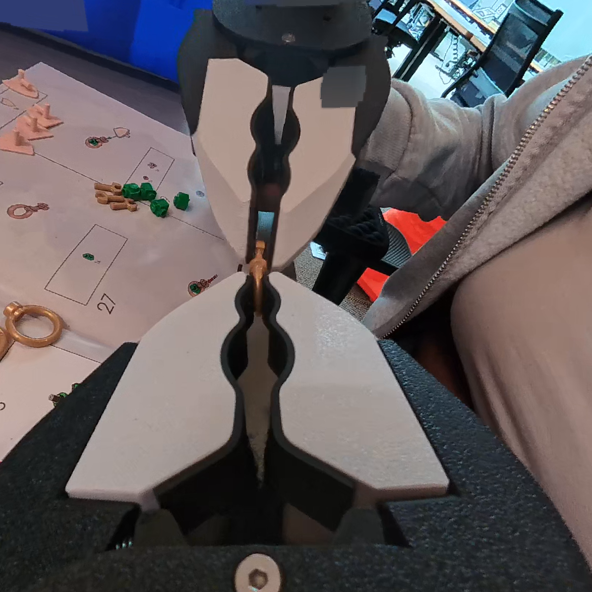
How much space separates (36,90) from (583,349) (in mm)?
348

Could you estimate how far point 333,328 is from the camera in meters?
0.101

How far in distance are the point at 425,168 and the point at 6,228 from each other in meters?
0.290

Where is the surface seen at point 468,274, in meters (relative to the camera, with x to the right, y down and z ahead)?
(0.121, -0.015, 0.301)

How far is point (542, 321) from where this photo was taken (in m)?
0.243

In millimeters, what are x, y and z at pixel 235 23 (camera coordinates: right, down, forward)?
(-28, -118, 174)

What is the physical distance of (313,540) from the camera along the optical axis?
15.4 cm

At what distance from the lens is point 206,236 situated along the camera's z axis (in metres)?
0.234

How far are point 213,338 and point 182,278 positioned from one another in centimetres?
11.7

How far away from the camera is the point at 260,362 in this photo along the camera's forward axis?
0.196 meters

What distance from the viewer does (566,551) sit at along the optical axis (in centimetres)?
5.9

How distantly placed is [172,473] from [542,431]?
0.217 meters

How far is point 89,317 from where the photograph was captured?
0.529 ft

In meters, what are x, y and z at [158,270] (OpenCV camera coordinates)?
(-0.071, -0.013, 0.198)

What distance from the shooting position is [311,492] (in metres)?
0.070

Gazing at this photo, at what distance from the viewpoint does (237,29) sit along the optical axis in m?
0.172
